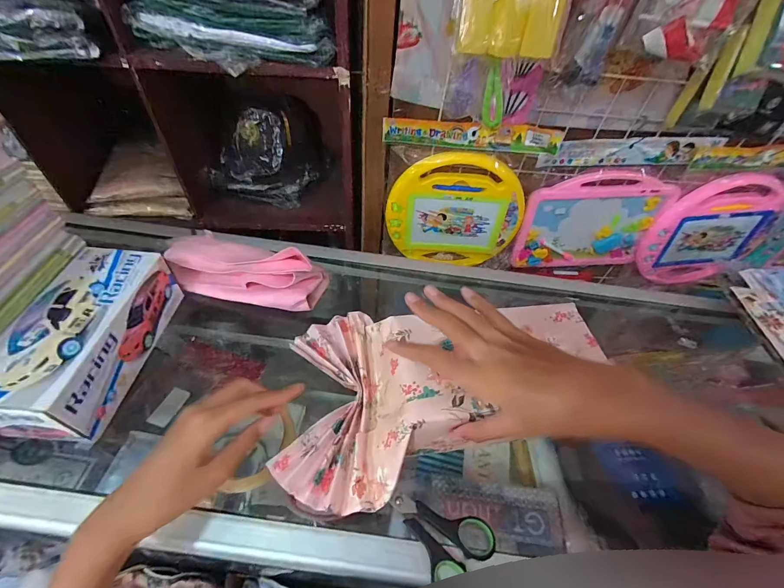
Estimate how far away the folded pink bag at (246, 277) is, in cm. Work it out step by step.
Opposite edges: (163, 257), (328, 284)
True size ≈ 22.1 cm
Size in pixels = √((328 − 163)² + (284 − 257)²) = 167 px
Focal length ≈ 350 px
Distance = focal length × true size ÷ size in pixels = 350 × 22.1 ÷ 167 = 46.3 cm
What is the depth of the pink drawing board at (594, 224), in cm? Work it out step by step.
Opposite edges: (527, 202), (678, 198)
True size ≈ 32.9 cm
Size in pixels = √((678 − 527)² + (202 − 198)²) = 151 px
Distance = focal length × true size ÷ size in pixels = 350 × 32.9 ÷ 151 = 76.3 cm
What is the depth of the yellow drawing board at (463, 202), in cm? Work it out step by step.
Opposite edges: (384, 209), (525, 208)
True size ≈ 30.1 cm
Size in pixels = √((525 − 384)² + (209 − 208)²) = 141 px
Distance = focal length × true size ÷ size in pixels = 350 × 30.1 ÷ 141 = 74.7 cm
